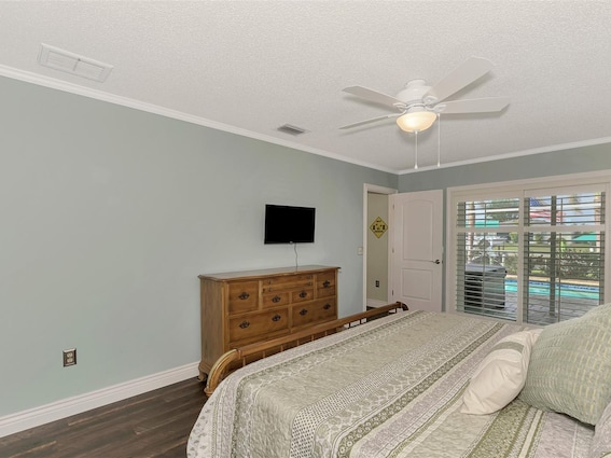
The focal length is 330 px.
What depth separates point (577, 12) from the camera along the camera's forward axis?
5.24 feet

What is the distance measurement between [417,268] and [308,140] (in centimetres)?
272

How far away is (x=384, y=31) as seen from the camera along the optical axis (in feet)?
5.79

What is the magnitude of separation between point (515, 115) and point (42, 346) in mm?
4262

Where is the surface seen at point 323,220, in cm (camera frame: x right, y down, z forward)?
(24, -12, 436)

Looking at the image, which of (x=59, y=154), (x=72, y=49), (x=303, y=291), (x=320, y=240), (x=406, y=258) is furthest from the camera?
(x=406, y=258)

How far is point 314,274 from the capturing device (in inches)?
144

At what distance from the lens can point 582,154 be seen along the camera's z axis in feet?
12.6

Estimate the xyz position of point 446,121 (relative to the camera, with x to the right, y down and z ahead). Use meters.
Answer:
(1.36, -1.04, 3.18)

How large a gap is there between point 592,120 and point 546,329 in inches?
103

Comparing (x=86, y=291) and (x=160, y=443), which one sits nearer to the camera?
(x=160, y=443)

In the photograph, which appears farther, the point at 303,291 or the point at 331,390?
the point at 303,291

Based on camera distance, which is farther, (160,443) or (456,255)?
(456,255)

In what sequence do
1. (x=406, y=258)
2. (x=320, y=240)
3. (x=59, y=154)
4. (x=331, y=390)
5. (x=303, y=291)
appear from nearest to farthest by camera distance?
(x=331, y=390) < (x=59, y=154) < (x=303, y=291) < (x=320, y=240) < (x=406, y=258)

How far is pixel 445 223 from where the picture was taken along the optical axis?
4.92m

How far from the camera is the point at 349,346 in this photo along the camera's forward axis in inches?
80.3

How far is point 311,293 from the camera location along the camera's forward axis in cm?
363

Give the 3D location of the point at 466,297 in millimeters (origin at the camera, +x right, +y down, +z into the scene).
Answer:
(2312, 993, 4754)

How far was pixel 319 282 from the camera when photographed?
12.2 feet

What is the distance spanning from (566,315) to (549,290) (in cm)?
32

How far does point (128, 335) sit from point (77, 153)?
1.50 metres

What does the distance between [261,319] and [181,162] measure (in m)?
1.66

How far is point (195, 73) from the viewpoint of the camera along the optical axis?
2.24 metres
